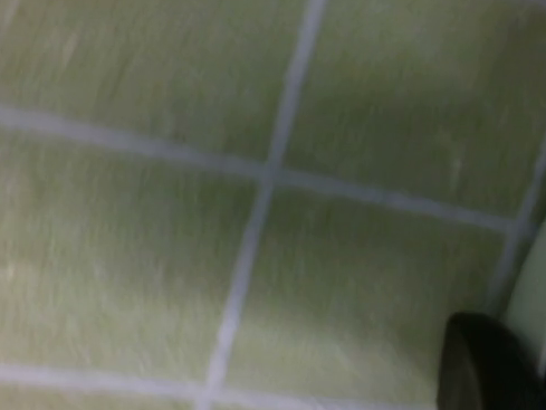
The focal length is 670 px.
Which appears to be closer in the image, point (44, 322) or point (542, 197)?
point (44, 322)

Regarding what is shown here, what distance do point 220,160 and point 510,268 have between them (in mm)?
60

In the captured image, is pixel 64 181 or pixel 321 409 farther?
pixel 321 409

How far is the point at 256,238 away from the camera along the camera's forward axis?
116 millimetres

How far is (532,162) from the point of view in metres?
0.127

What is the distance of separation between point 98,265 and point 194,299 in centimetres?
1.7

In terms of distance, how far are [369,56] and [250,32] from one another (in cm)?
2.1

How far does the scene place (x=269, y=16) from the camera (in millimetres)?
109

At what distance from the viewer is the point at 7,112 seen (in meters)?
0.100

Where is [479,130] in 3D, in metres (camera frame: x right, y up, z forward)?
(0.037, 0.013, 0.123)

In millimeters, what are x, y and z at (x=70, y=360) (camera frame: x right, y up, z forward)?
(-33, -25, 110)

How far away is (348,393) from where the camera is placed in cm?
12.7

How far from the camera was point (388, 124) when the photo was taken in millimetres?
118

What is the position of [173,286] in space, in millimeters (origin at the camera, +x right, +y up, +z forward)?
(-17, -14, 113)

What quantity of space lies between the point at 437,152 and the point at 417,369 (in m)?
0.041

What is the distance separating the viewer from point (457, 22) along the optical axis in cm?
11.8

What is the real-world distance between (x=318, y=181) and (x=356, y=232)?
1.2 centimetres

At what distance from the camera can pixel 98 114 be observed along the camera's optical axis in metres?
0.104

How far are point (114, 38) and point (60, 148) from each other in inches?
0.74

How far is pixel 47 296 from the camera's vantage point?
10.7 cm
